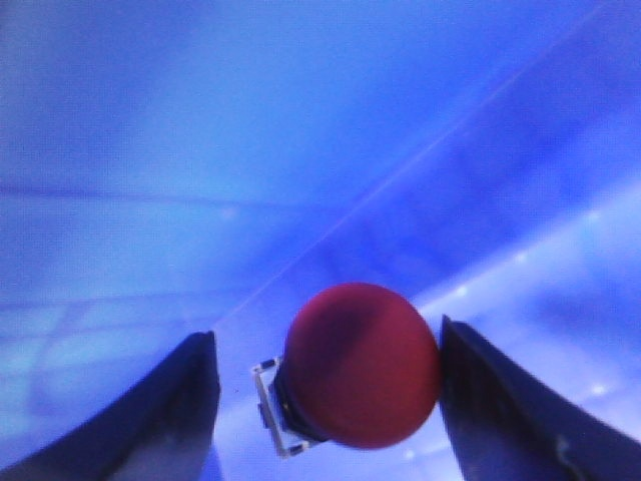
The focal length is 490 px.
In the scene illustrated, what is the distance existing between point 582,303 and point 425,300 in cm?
4.9

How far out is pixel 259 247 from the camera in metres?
0.19

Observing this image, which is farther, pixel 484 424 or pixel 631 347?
pixel 631 347

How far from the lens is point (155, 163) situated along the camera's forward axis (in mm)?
124

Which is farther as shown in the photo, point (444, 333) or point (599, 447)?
point (444, 333)

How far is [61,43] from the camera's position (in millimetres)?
87

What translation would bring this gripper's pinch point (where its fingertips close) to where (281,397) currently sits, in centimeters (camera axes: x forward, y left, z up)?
(1.3, 1.2, -1.2)

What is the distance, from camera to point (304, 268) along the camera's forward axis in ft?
0.68

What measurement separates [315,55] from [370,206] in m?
0.08

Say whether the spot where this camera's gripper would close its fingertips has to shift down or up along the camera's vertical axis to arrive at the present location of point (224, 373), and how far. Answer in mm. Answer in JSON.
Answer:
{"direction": "down", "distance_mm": 40}

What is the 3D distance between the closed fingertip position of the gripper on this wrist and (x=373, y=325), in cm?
1.5

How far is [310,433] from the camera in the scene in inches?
5.02

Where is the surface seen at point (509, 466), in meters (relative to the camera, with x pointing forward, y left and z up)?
(0.079, -0.030, -0.038)

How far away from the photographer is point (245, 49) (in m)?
0.10

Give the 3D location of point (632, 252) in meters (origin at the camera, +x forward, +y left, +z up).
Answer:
(0.128, -0.081, -0.006)

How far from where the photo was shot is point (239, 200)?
0.15m

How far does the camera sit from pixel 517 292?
148 mm

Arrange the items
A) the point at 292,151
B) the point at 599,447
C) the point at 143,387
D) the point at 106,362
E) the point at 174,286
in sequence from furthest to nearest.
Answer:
the point at 106,362 > the point at 174,286 > the point at 292,151 > the point at 143,387 > the point at 599,447

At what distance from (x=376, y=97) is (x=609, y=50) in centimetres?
6.3

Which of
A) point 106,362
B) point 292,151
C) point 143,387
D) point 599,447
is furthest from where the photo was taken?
point 106,362

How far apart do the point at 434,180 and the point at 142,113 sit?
9.9 centimetres

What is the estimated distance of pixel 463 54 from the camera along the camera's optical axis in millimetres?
129

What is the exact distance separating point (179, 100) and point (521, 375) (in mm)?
88

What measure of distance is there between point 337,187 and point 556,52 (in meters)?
0.07

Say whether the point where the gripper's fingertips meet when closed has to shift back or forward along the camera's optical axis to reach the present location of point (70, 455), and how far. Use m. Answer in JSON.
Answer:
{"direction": "back", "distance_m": 0.048}

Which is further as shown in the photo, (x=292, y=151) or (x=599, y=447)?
(x=292, y=151)

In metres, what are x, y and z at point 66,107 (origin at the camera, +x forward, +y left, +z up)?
(0.099, 0.050, 0.024)
